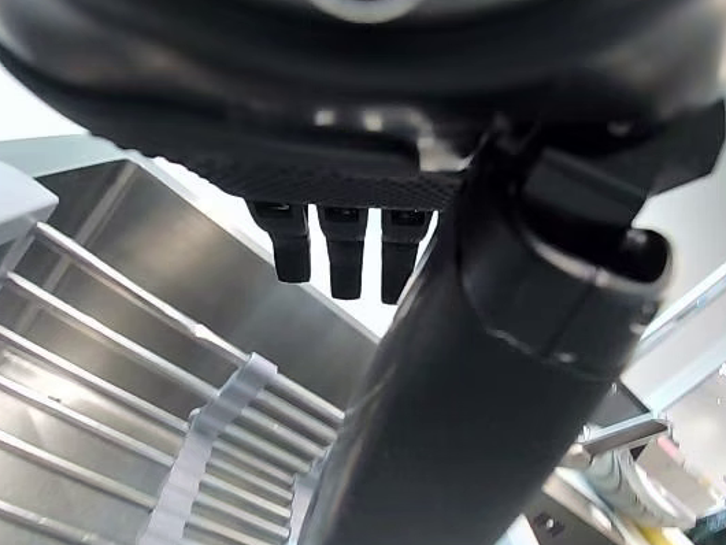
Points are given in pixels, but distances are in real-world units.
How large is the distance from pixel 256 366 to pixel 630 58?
278 mm

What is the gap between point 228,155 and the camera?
6.1 cm

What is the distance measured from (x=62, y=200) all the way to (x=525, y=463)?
347 millimetres

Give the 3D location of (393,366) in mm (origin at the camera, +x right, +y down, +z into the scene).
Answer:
(5, 15, 66)

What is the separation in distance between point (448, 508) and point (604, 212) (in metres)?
0.05

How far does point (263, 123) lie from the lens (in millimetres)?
55

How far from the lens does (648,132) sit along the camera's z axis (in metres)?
0.05

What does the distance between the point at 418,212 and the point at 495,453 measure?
0.07 m

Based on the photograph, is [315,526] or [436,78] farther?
[315,526]

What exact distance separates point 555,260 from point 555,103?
0.02 m

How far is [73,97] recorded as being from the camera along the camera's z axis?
55 millimetres

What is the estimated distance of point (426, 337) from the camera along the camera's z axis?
0.201 ft

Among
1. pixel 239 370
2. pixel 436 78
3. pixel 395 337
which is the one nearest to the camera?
pixel 436 78

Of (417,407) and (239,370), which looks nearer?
(417,407)

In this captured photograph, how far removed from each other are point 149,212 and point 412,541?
38.2 centimetres

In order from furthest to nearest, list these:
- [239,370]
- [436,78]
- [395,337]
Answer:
[239,370] → [395,337] → [436,78]

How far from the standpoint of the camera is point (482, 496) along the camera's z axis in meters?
0.07

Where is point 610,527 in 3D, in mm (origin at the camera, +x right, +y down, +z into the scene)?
(328, 340, 501)

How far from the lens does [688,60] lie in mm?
41

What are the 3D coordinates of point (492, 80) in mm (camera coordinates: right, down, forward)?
(14, -21, 46)

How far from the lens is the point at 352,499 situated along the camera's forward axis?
0.07 meters

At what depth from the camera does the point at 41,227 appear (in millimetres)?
247
